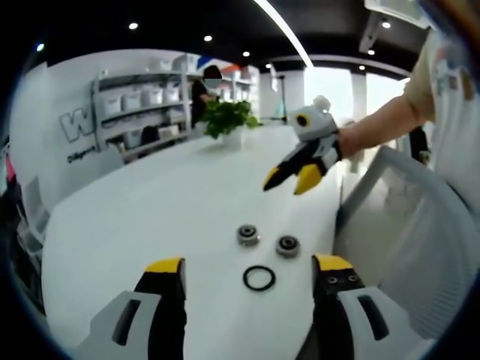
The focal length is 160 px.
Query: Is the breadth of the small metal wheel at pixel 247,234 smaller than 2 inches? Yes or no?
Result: Yes.
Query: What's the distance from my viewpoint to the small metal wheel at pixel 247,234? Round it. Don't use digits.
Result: Eleven inches.
